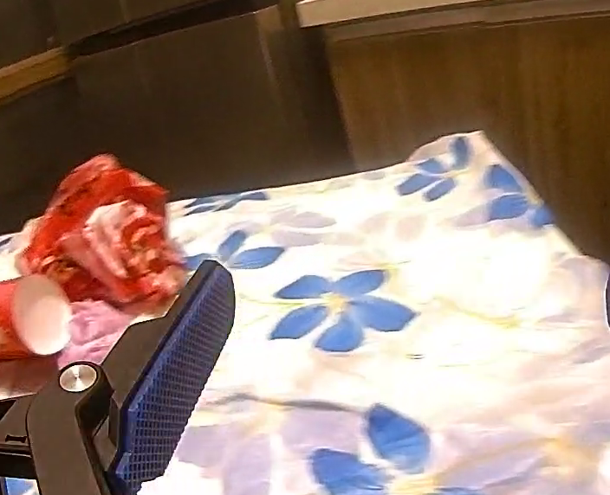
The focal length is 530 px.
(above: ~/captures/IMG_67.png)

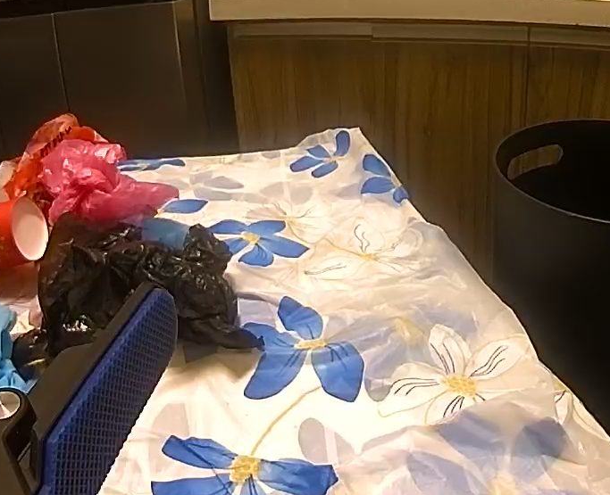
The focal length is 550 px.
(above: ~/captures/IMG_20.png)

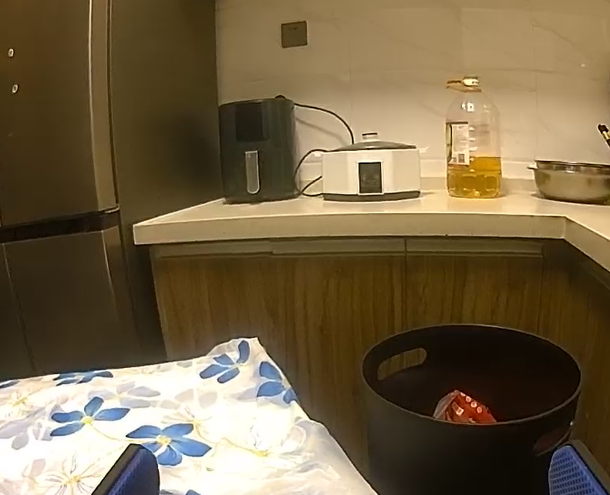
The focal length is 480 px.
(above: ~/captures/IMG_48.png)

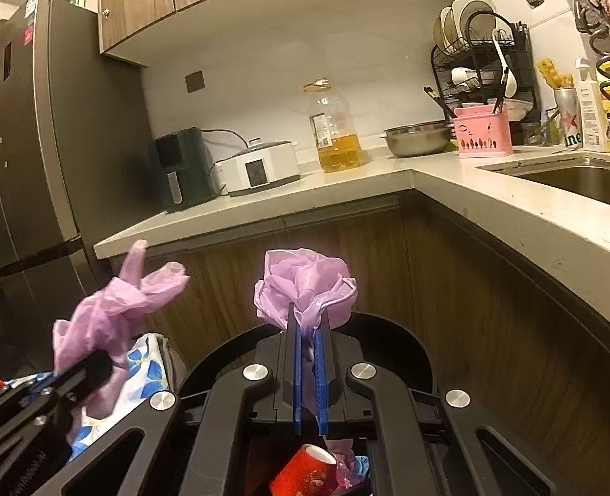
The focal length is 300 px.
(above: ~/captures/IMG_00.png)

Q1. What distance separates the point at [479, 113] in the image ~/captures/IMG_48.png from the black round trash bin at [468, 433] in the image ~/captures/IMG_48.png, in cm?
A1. about 108.3cm

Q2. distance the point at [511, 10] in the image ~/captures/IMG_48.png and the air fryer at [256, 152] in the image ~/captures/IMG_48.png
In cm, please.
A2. about 94.0cm

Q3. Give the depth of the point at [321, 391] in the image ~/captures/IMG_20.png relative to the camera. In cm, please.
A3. about 34.4cm

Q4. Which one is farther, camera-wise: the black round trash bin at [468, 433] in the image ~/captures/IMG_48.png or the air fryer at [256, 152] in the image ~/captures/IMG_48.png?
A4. the air fryer

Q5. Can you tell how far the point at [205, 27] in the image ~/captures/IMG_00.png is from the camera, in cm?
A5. about 97.4cm

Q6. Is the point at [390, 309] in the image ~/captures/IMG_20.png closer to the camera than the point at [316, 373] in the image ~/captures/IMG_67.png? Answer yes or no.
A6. no

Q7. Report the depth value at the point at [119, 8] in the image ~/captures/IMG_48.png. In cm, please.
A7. about 100.8cm

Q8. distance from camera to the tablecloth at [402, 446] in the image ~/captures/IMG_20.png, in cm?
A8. about 29.7cm

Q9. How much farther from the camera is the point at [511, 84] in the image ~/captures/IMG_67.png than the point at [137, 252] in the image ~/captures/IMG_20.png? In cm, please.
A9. 45.8cm

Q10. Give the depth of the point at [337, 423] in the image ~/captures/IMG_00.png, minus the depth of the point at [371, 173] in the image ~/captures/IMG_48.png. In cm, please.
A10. -114.7cm

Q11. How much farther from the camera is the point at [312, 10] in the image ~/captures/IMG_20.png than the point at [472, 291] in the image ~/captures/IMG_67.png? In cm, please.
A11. 65.9cm

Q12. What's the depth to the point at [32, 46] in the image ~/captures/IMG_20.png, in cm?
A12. about 117.2cm

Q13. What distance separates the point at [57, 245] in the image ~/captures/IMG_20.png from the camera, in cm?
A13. about 35.1cm

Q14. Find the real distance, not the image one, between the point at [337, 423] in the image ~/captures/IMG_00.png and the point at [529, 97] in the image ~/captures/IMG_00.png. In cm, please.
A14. about 115.0cm

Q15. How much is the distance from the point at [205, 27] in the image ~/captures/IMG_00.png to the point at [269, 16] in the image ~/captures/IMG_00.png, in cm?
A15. about 28.0cm

